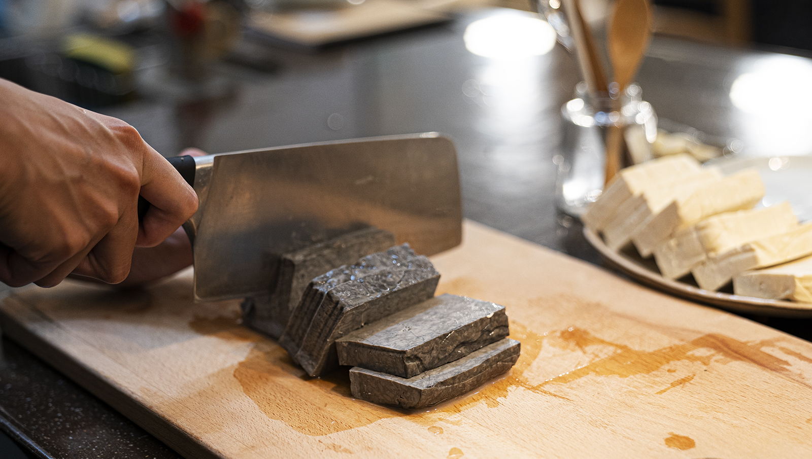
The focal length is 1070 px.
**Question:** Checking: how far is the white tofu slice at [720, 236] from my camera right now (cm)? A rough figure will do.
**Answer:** 76

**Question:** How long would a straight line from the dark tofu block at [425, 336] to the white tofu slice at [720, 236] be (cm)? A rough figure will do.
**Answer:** 24

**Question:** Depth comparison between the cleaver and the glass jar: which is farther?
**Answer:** glass jar

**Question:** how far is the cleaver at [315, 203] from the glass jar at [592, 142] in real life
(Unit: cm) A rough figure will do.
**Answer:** 27

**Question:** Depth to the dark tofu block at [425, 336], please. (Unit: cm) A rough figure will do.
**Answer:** 68

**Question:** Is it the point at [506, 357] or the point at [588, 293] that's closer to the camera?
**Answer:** point at [506, 357]

